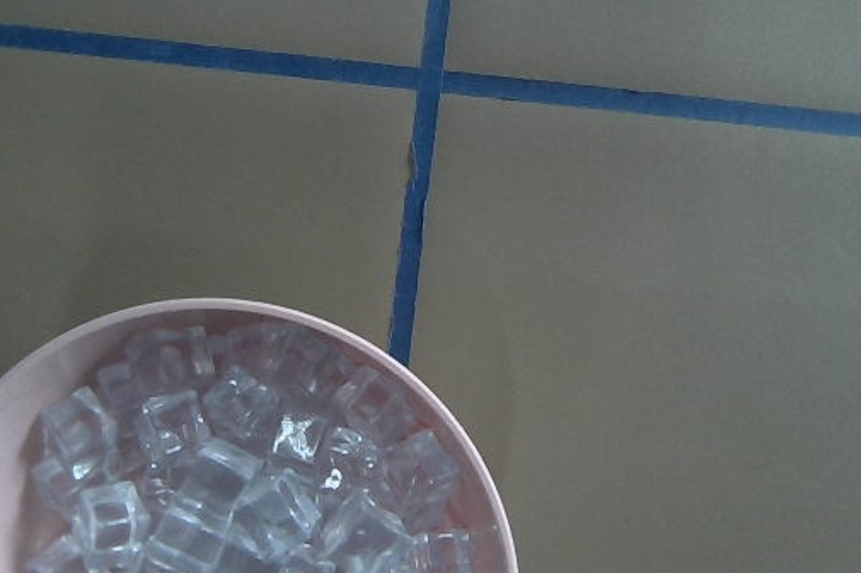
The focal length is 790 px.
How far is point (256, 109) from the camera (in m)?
0.353
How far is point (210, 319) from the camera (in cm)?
27.1
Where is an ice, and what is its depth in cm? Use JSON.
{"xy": [80, 434], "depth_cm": 29.3}
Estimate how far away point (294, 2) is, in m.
0.353
